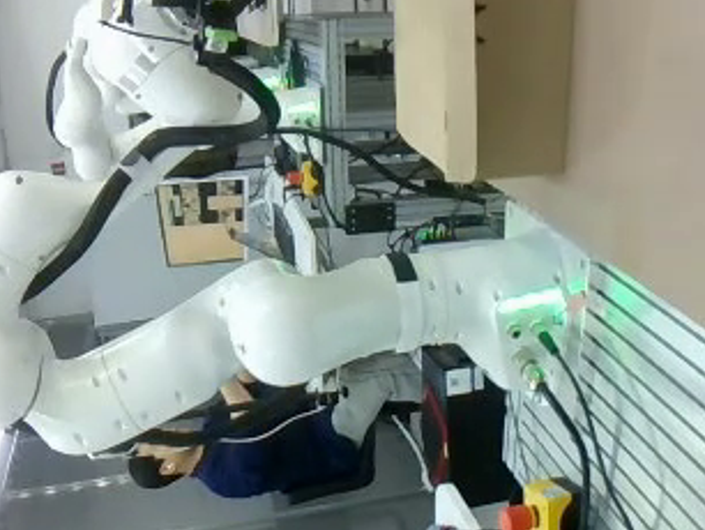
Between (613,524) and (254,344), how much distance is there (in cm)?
44.7

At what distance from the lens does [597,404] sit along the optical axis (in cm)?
89.5

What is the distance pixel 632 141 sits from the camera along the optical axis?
1.745 feet

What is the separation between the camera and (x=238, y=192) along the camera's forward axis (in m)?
3.557

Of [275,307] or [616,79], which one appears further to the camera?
[275,307]

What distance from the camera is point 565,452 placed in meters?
0.968

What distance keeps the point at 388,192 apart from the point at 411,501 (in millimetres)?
1777

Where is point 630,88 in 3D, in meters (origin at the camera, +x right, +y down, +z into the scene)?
(0.181, -0.121, 0.527)

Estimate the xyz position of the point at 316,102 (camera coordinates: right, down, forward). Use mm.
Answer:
(-113, -497, 2520)

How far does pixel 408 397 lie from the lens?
288.1cm

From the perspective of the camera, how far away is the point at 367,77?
2995 millimetres

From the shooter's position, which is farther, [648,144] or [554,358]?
[554,358]

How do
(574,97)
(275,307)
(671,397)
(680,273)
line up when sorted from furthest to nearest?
(275,307) → (671,397) → (574,97) → (680,273)

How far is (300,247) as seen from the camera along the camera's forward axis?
2.679 metres

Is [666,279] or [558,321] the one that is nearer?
[666,279]

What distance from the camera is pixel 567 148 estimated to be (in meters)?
0.623

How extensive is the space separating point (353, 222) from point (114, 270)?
7.712 ft

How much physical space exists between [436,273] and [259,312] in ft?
0.682

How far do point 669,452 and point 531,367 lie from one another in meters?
0.224

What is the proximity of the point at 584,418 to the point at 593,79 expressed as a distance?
476mm

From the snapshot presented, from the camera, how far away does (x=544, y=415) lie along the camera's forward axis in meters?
1.023

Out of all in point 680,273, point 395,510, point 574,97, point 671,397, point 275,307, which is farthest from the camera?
point 395,510

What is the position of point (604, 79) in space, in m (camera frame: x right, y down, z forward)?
(0.173, -0.133, 0.556)
